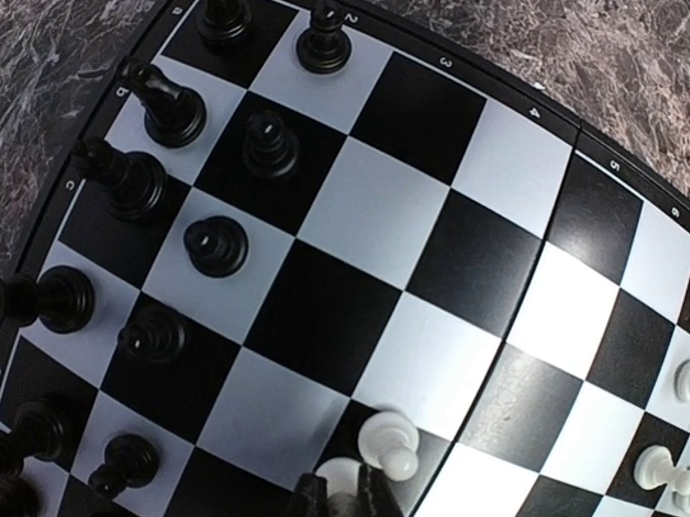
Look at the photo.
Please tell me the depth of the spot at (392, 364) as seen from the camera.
11.3 cm
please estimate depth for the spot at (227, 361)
11.0 cm
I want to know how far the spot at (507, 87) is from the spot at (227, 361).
11.5 cm
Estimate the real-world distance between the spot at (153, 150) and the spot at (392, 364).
8.8 cm
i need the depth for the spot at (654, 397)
11.9 cm
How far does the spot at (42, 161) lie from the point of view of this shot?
12.6 cm
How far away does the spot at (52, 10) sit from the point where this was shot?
13.0 cm
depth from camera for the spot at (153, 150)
11.2 cm
